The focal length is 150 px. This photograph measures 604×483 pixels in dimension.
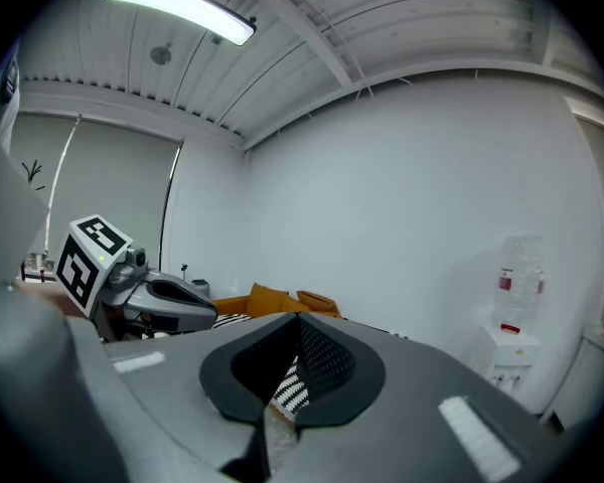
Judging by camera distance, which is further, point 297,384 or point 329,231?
point 329,231

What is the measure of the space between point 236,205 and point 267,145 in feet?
3.623

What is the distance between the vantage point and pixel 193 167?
187.7 cm

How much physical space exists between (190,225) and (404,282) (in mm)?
2552

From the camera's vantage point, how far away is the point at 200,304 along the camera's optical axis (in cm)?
16.4

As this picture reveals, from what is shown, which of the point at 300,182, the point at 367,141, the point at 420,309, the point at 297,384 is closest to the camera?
the point at 297,384

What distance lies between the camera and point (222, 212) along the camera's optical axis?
224.4 centimetres

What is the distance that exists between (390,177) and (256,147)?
232.2 centimetres

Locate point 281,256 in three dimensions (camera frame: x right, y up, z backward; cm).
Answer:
(-23.1, -16.3, -168.4)

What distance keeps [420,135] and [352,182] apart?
682 mm

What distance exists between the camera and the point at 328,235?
1329 millimetres

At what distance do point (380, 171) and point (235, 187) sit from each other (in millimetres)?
2208

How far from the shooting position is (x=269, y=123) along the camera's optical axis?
188.1cm

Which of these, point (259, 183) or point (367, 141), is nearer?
point (367, 141)

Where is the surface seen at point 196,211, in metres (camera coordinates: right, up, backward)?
(-1.543, 0.441, -1.959)

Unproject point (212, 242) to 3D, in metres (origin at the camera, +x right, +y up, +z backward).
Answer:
(-1.360, -0.005, -2.132)

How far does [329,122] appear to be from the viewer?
4.685ft

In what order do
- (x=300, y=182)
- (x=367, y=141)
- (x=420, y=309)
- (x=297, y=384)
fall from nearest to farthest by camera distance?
1. (x=297, y=384)
2. (x=420, y=309)
3. (x=367, y=141)
4. (x=300, y=182)

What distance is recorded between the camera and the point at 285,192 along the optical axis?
1746mm

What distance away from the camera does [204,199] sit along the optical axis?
6.675ft

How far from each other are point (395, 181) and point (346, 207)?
0.434 metres

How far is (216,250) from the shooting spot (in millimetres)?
2176

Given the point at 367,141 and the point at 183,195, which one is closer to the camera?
the point at 367,141
